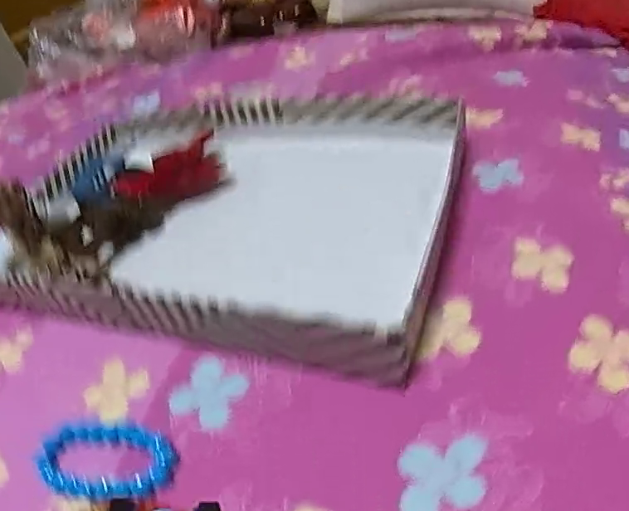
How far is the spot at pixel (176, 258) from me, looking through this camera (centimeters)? 31.6
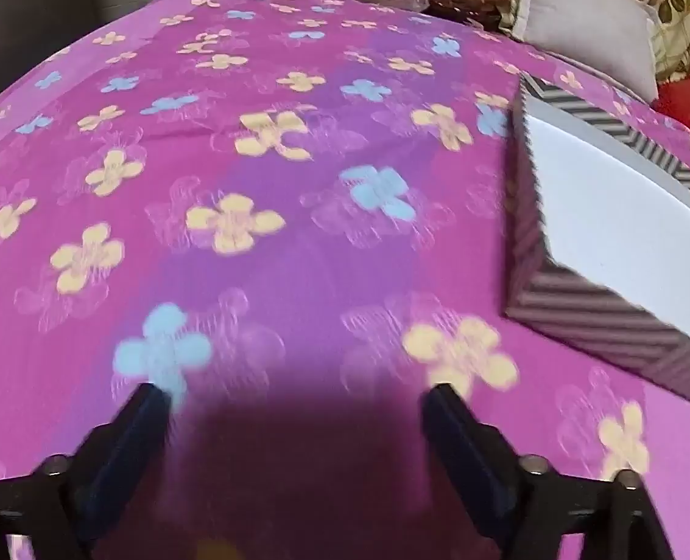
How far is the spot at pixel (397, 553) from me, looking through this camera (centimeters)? 9.0
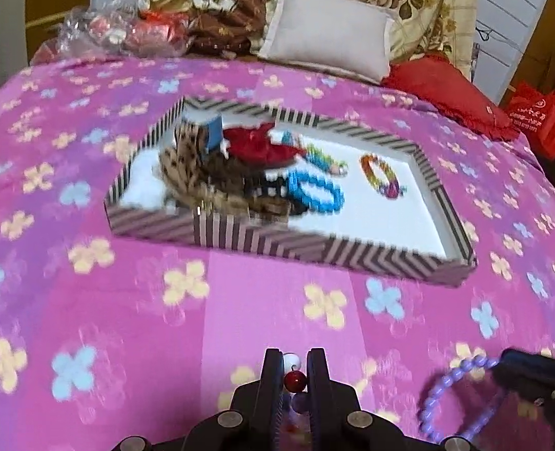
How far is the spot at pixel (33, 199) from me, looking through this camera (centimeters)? 26.3
